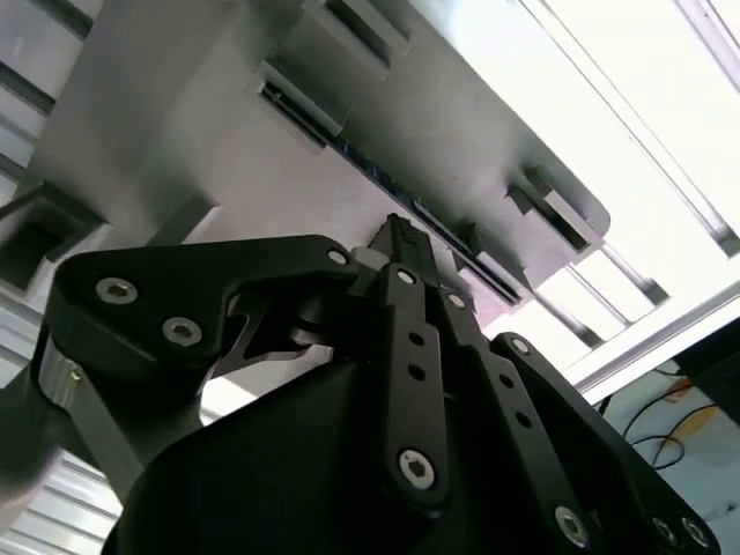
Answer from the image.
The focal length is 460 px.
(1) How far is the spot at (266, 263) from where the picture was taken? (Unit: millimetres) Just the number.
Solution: 103
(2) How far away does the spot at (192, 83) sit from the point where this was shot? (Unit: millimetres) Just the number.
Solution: 181
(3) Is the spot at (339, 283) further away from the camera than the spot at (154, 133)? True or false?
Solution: False.
